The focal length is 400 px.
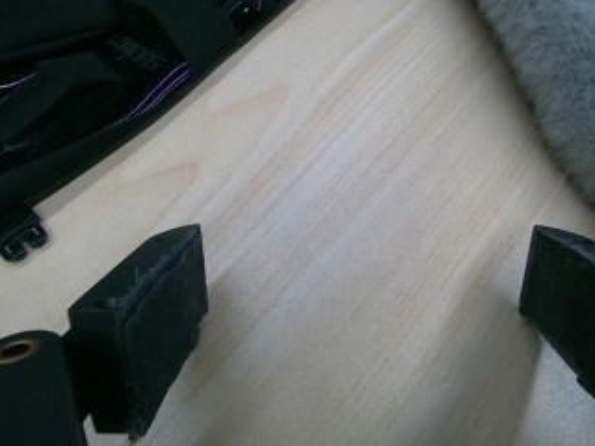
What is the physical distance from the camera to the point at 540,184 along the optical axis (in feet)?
0.376

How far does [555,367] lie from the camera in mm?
92

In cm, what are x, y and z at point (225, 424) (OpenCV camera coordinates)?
(-1.6, 4.5, 9.1)

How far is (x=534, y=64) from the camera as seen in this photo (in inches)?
4.52

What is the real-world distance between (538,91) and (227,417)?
124 millimetres

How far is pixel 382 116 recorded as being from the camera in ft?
0.427

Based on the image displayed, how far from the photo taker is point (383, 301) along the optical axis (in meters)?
0.102

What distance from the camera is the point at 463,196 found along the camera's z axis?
0.115 m

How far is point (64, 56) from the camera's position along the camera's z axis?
0.453 feet

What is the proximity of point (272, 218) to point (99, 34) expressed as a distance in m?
0.092

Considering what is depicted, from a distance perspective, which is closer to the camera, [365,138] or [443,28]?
[365,138]

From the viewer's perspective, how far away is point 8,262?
11.3 cm

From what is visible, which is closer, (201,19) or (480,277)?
(480,277)

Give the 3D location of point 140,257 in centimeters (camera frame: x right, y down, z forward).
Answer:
(-2.8, 0.6, 7.4)

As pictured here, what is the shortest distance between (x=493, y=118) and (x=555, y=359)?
0.076 metres

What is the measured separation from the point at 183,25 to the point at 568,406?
0.525 ft

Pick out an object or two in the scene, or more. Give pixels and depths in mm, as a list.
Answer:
- black glove (54, 103): 130 mm

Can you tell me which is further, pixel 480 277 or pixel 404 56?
pixel 404 56
